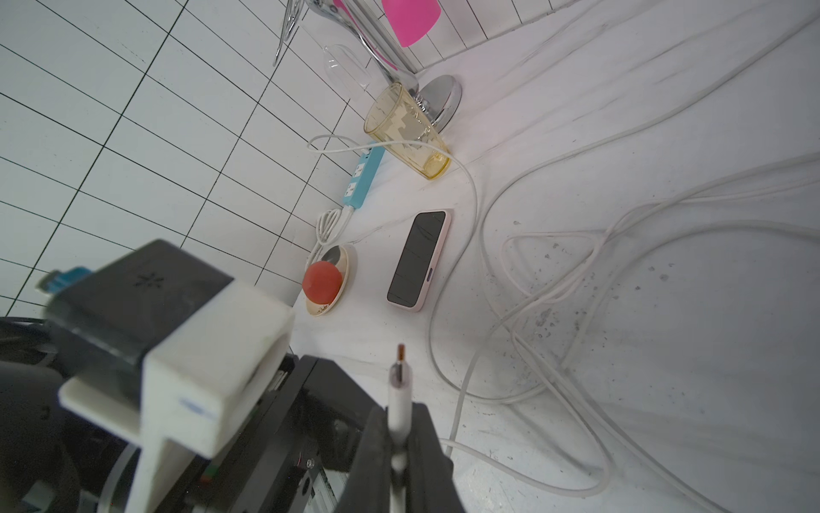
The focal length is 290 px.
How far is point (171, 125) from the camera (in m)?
0.565
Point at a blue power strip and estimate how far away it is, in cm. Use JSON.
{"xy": [364, 177], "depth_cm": 68.0}
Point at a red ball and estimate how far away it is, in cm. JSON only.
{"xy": [329, 284], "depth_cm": 56.3}
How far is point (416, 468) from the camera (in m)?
0.068
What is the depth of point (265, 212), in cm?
69.8
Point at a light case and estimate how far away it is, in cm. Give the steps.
Location: (420, 260)
Opposite edges: (402, 308), (435, 210)
Size in pixels = √((435 - 402)² + (308 - 210)²) = 103 px
Actual size ≈ 15.1 cm
Distance from the camera = focal length · actual size / size in pixels = 290 · 15.1 / 103 = 42.5 cm
